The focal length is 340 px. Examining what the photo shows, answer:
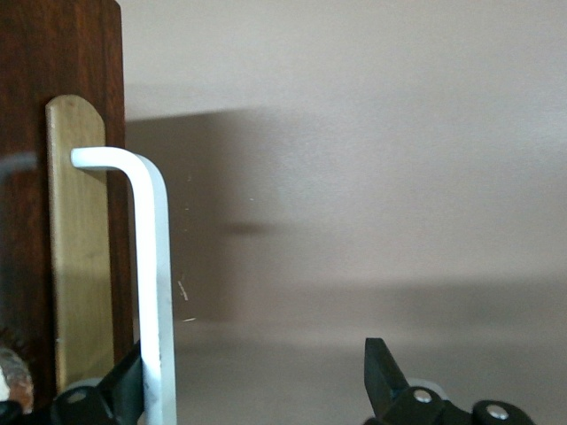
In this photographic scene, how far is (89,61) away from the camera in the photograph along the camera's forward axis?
0.486 ft

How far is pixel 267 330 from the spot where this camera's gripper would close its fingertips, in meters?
0.113

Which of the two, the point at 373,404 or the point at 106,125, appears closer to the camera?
the point at 373,404

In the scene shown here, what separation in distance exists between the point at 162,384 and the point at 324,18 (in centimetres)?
26.7

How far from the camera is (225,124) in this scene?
0.909ft

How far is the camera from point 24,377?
4.58 inches

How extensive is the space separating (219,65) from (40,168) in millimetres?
189

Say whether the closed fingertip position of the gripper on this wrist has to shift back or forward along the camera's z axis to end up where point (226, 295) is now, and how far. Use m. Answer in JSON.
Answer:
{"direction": "forward", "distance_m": 0.115}

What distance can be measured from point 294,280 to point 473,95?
191 millimetres

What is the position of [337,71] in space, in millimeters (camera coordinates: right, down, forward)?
(40, -111, 263)

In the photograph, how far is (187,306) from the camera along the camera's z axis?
28.4 centimetres

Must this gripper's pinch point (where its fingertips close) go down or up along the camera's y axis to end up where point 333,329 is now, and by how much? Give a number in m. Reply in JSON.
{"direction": "down", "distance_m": 0.026}

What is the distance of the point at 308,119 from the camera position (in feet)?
0.875

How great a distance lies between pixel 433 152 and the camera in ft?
0.828

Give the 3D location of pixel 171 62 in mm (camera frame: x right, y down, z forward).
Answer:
(-95, -128, 283)

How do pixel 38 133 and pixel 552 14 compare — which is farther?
pixel 552 14

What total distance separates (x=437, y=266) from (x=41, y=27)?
26.2 centimetres

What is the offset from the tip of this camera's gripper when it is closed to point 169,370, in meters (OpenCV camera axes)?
(-0.034, -0.004, -0.035)

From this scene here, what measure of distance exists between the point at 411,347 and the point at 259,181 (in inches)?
6.79

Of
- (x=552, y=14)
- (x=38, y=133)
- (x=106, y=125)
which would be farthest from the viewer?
(x=552, y=14)

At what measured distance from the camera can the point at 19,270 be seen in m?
0.116

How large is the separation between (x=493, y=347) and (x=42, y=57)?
31.2cm

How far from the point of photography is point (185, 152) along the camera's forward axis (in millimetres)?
283

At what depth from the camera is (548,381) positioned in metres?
0.242

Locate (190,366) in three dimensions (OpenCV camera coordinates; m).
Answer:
(-0.080, 0.125, 0.284)

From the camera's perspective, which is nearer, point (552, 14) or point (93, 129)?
point (93, 129)

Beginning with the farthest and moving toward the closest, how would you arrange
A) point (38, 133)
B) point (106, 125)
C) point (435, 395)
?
point (106, 125)
point (38, 133)
point (435, 395)
